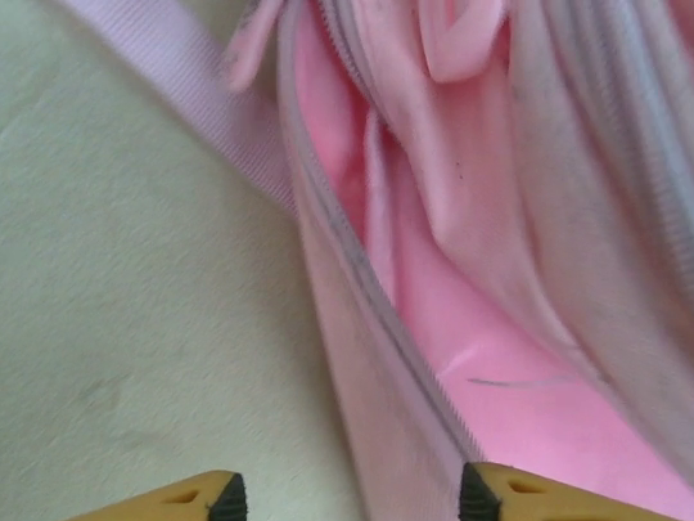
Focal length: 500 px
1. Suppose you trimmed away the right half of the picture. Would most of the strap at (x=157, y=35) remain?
Yes.
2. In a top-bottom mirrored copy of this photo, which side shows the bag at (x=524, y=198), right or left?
Right.
